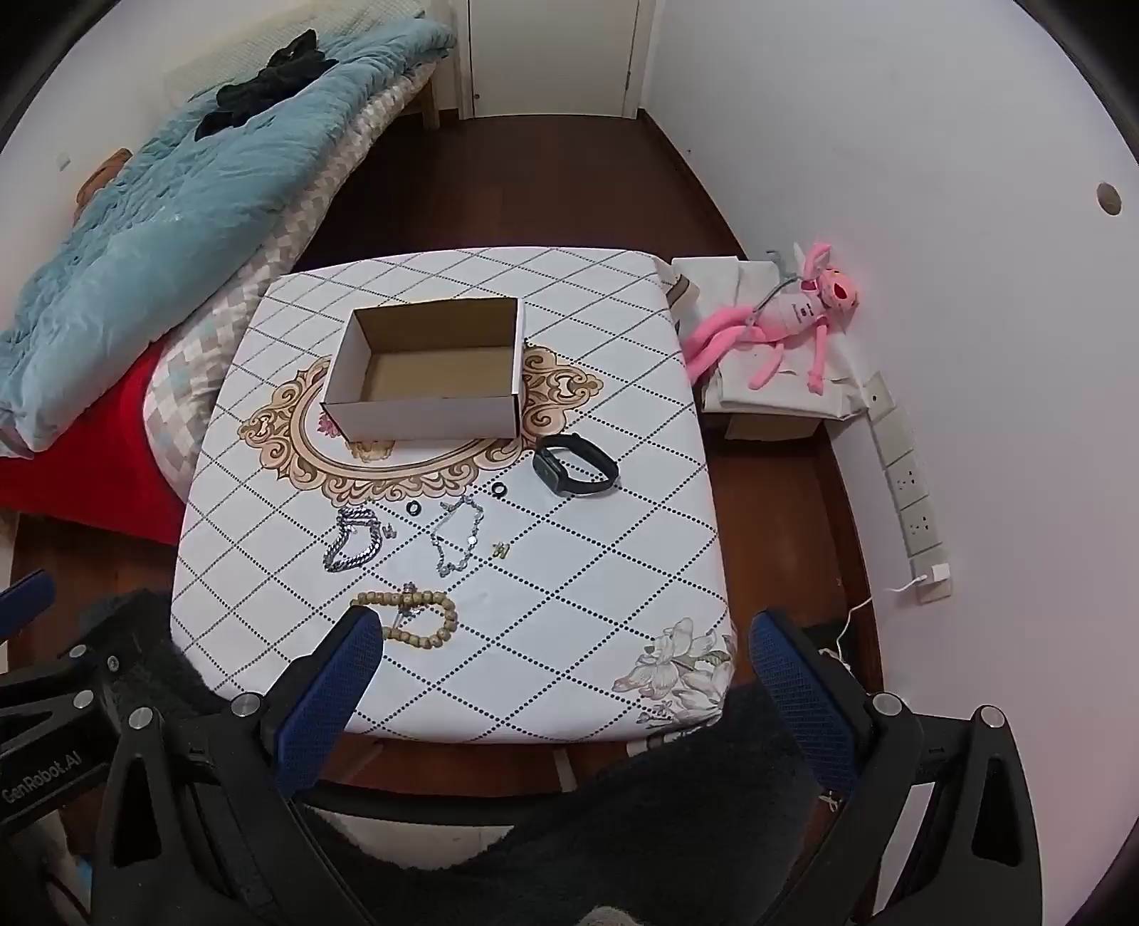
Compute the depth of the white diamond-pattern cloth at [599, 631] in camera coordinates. 346 millimetres
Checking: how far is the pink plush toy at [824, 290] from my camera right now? 682 millimetres
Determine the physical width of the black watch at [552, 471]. 74 millimetres
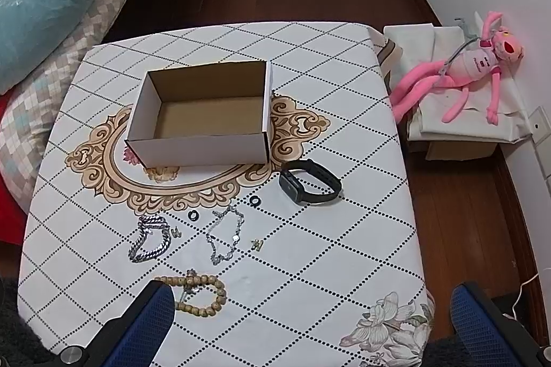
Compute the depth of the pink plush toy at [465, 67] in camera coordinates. 792 millimetres
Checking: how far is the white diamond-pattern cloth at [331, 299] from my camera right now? 358 millimetres
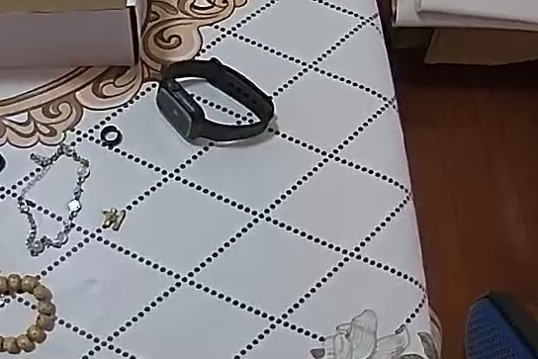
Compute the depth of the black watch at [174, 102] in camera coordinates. 374 millimetres
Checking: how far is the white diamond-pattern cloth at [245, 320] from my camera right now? 353 millimetres
